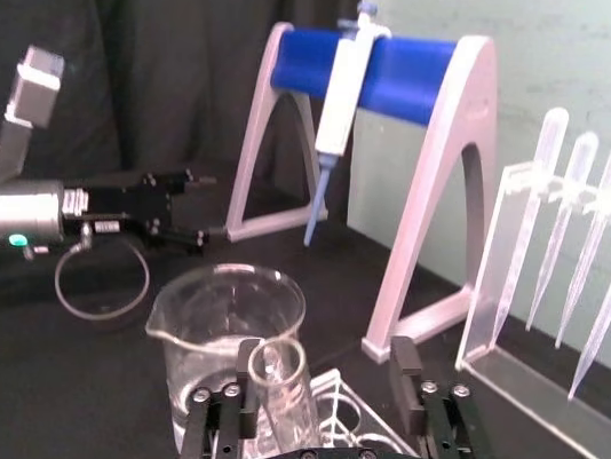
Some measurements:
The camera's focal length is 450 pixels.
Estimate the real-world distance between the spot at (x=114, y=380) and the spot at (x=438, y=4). My estimate is 0.782 meters.
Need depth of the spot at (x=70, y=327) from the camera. I'd estimate 0.435 meters.
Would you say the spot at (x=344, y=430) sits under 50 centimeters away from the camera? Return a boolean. true
